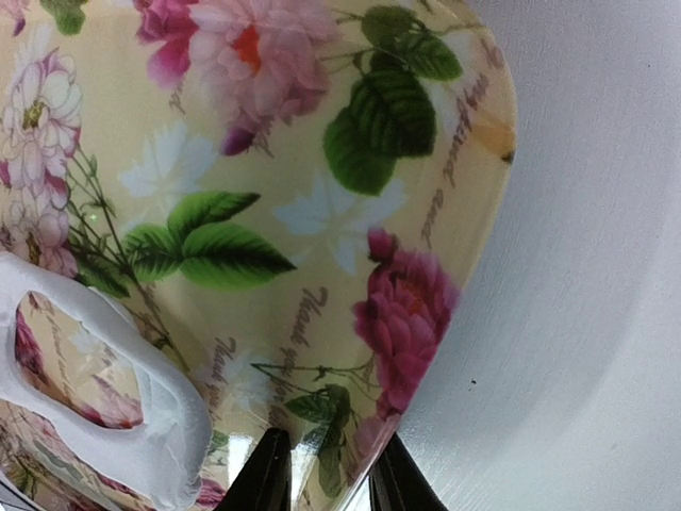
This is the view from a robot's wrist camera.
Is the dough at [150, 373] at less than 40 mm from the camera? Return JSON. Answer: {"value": false}
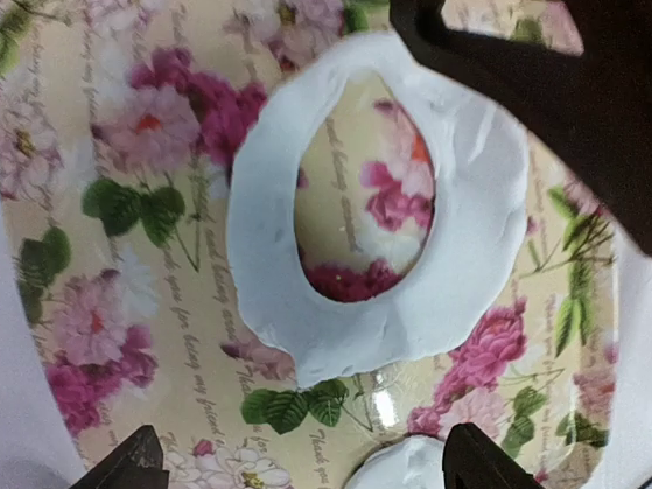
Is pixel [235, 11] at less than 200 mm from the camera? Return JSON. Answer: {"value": true}
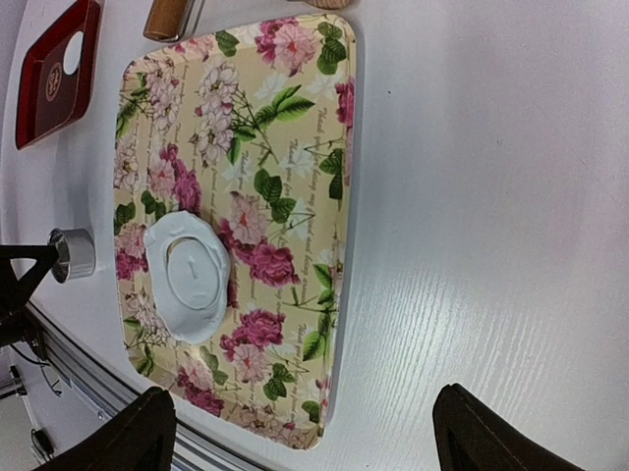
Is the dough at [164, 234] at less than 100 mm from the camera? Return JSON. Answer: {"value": false}
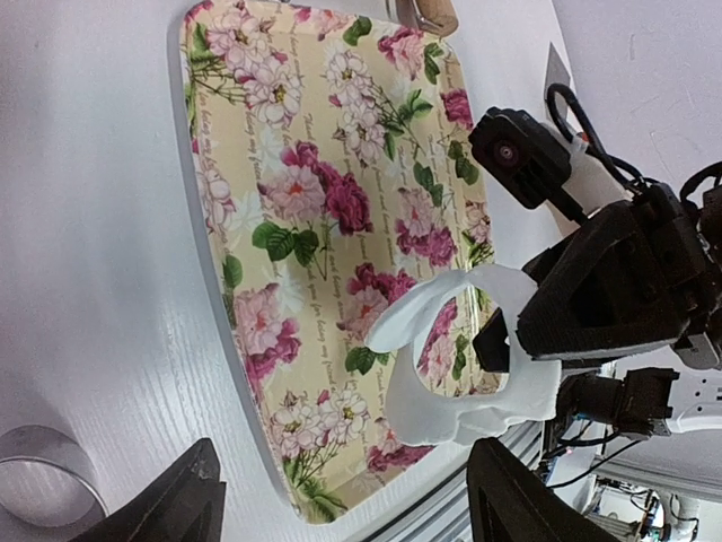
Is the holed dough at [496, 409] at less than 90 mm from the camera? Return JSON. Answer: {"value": false}
